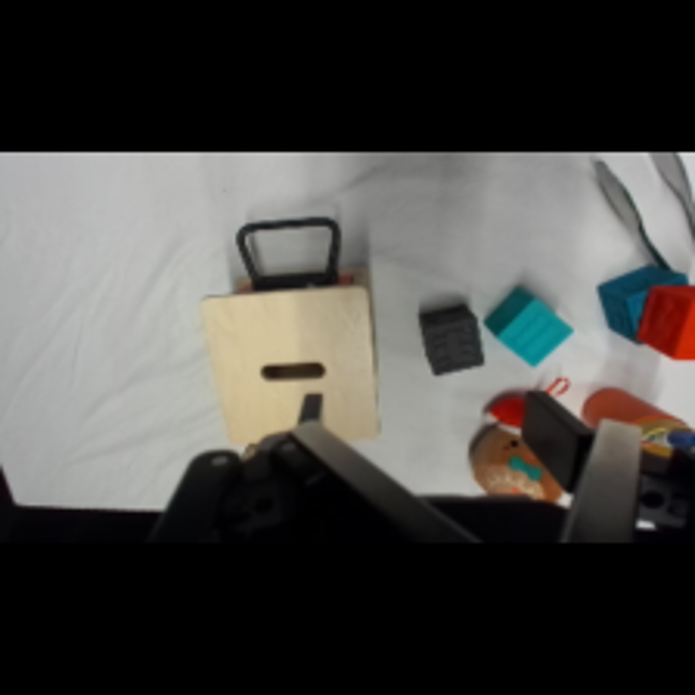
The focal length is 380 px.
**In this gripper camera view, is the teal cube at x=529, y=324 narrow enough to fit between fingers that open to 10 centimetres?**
Yes

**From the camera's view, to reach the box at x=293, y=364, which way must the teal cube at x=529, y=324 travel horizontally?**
Left

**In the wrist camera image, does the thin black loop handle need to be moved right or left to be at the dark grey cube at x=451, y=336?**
Right

